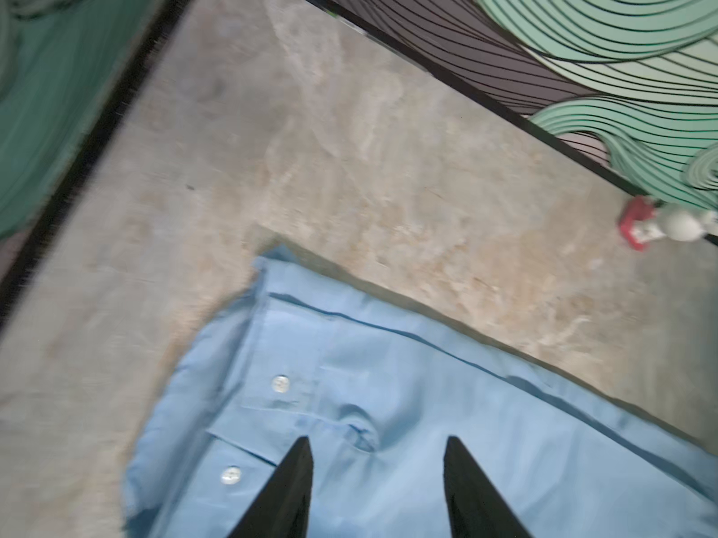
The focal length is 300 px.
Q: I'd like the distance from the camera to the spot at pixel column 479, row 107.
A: ~15.1 in
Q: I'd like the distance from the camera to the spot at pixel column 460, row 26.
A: ~14.0 in
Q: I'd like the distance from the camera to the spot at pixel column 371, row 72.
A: ~13.8 in
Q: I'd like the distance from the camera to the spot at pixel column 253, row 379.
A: ~9.7 in
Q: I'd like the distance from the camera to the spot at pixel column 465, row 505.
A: ~2.8 in
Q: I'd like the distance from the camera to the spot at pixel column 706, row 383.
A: ~15.9 in
